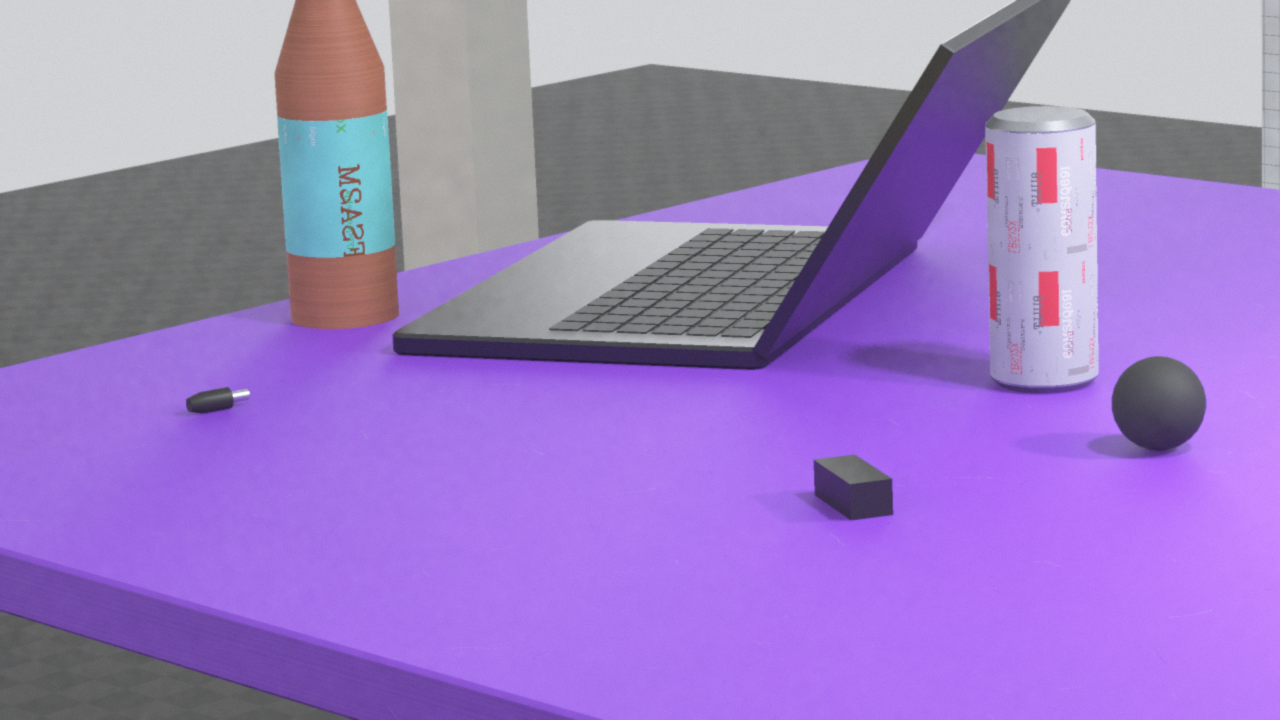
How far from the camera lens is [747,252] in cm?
199.9

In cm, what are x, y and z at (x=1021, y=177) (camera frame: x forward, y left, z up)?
(167.9, -18.3, 8.8)

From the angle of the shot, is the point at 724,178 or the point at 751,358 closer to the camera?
the point at 751,358

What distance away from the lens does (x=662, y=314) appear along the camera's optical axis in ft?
6.077

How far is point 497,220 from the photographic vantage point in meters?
3.043

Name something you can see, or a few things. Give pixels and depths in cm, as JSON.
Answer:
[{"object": "laptop", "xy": [744, 267], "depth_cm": 196.4}, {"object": "block", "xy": [853, 487], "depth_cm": 150.2}]

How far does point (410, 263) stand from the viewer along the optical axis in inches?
121.96

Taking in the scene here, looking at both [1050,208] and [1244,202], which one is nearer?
[1050,208]

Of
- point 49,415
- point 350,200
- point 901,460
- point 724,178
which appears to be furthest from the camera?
point 724,178

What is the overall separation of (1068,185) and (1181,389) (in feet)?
0.487

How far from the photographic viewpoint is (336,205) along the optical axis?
6.215 feet

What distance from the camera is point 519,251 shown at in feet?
6.869

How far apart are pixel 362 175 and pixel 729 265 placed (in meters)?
0.218

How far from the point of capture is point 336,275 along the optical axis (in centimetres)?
190.3

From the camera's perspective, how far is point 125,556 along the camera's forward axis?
1499mm

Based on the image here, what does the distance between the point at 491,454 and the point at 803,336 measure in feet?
0.847

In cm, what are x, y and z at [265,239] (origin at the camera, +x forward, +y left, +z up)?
(620.3, 66.3, 21.3)

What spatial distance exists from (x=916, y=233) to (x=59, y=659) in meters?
2.103
